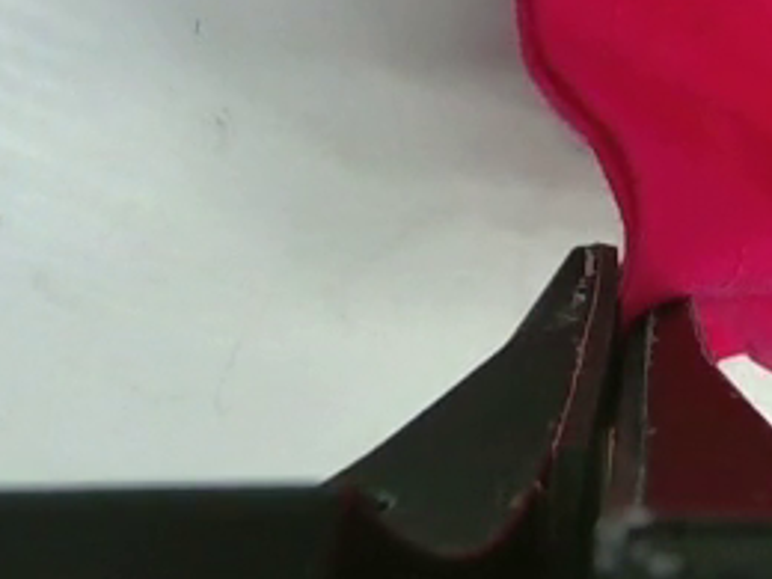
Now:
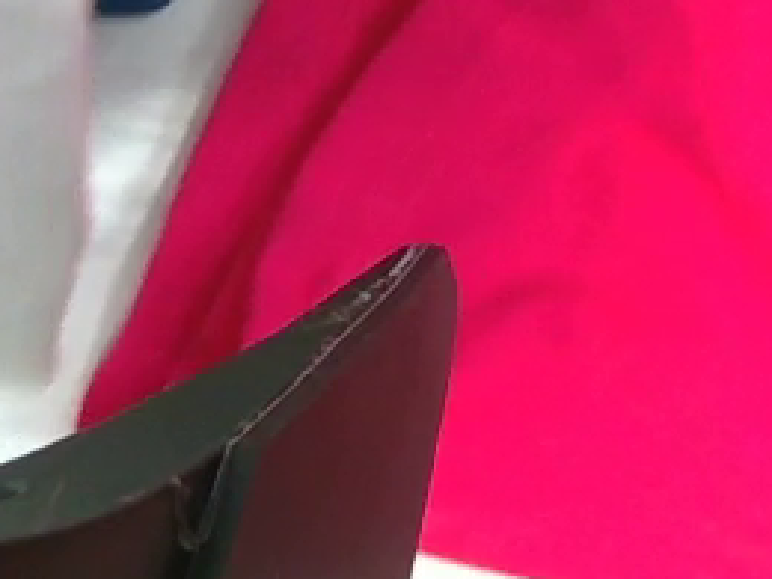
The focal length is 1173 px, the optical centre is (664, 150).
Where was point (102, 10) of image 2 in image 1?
out of view
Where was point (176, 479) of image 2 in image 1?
on the gripper
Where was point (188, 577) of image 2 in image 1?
on the gripper
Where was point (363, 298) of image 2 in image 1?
on the gripper
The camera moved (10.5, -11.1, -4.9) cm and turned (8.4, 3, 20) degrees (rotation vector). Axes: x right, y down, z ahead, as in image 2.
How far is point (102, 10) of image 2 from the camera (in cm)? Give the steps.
Same point in image 1: out of view, so can't triangulate
Depth: about 16.2 cm
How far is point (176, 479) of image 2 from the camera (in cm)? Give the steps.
Same point in image 1: it moves with the camera, so can't triangulate
Depth: about 7.7 cm
